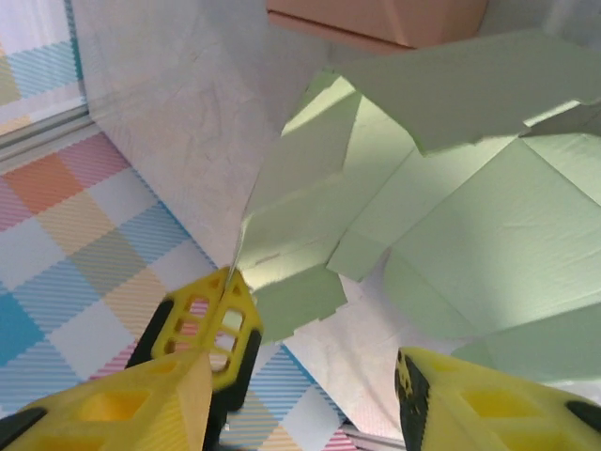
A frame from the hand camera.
What's the distance from my viewpoint to pixel 416,386 in centimeters? The camera is 7.7 centimetres from pixel 416,386.
Does pixel 479,406 or pixel 284,264 sit farther from the camera? Pixel 284,264, I'd say.
distance from camera to pixel 527,62 in centimeters? The depth is 12.4 centimetres.
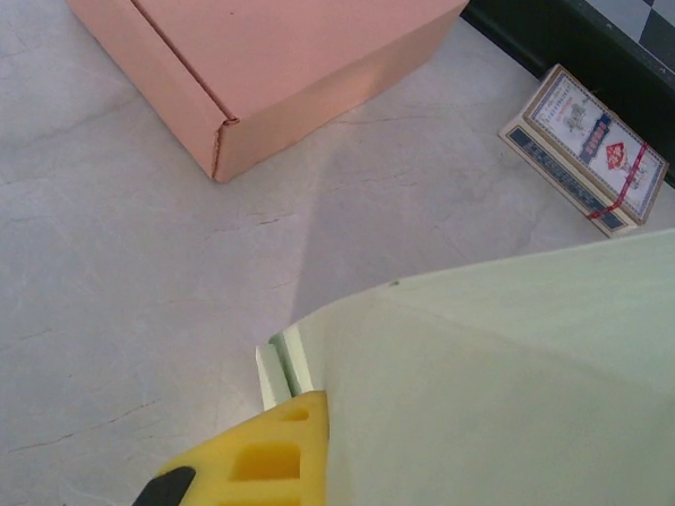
What's the distance from my viewpoint to pixel 597,28 in centimeters? The camera is 24.4 centimetres from pixel 597,28.
Does pixel 218,130 or pixel 355,497 sit farther from the camera? Pixel 218,130, I'd say.
distance from camera to pixel 117,149 in centimeters? The depth is 17.3 centimetres.
